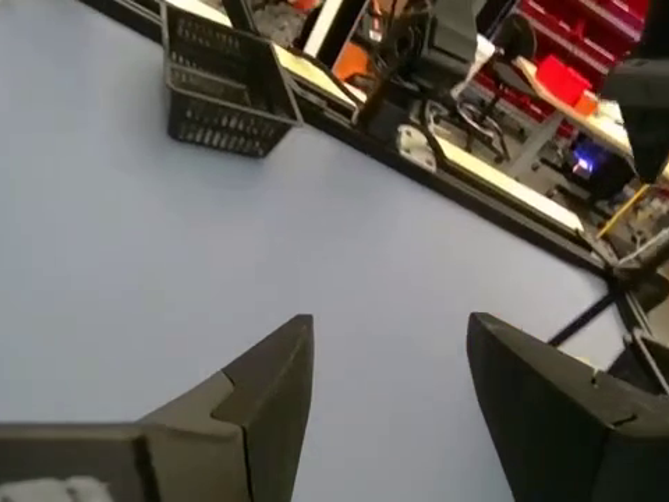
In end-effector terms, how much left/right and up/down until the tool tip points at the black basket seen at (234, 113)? 10 centimeters to the left and 4 centimeters up
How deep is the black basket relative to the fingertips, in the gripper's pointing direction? 29 centimeters
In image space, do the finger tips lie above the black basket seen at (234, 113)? no
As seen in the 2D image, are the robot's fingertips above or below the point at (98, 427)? above
